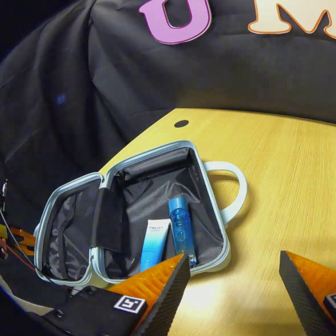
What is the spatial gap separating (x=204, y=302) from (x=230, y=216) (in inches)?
6.68

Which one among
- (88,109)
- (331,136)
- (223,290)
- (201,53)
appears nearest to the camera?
(223,290)

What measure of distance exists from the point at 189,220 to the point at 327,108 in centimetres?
54.6

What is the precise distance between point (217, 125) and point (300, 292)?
0.609 metres

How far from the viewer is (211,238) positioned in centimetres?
27.5

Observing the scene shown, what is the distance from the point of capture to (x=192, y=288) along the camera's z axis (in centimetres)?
23.6

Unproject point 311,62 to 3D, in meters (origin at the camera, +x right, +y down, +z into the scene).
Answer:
(0.351, -0.361, 0.312)

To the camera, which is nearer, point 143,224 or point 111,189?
point 143,224

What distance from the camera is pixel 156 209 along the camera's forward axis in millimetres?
370

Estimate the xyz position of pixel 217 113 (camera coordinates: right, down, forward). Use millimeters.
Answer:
(186, -250, 683)

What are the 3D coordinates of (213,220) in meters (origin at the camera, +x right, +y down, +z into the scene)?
(0.065, 0.088, 0.258)

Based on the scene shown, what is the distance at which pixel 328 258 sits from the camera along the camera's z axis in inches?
6.62

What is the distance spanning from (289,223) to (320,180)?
14.3 cm

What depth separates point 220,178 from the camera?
403 mm

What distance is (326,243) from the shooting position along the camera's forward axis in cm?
18.8

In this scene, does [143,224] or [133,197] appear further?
[133,197]

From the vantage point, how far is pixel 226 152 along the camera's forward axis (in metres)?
0.471

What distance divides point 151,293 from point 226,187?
0.325 meters

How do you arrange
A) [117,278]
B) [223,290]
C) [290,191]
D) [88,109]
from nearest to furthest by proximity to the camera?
[223,290], [117,278], [290,191], [88,109]

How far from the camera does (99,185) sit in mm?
430

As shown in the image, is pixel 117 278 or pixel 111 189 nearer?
pixel 117 278

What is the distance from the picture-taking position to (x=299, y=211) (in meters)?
0.260

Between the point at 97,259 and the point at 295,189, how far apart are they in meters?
0.398
